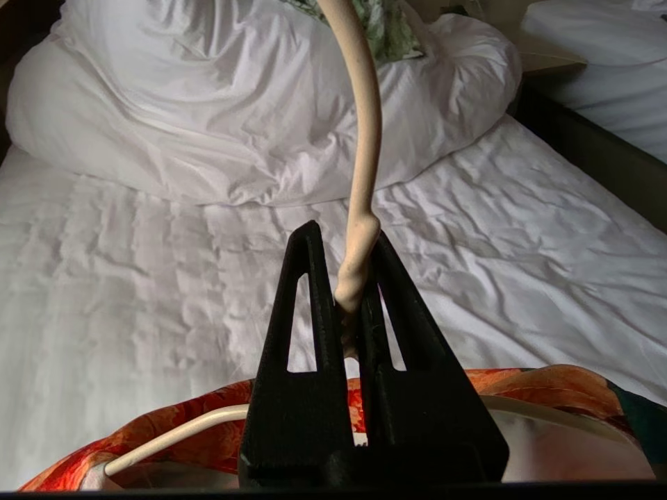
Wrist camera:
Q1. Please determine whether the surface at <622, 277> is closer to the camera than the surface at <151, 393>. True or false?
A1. false

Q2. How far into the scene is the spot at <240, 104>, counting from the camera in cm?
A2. The camera is separated from the spot at <240, 104> by 75.8 centimeters.

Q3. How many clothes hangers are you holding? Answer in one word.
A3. One

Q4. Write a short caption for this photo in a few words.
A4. Gripper holding a hanger above a bed

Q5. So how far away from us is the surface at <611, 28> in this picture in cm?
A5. From the lens, the surface at <611, 28> is about 146.8 centimeters away.

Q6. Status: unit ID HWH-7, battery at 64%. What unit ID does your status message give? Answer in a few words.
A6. HWH-7

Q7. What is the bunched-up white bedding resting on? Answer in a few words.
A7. On the bed

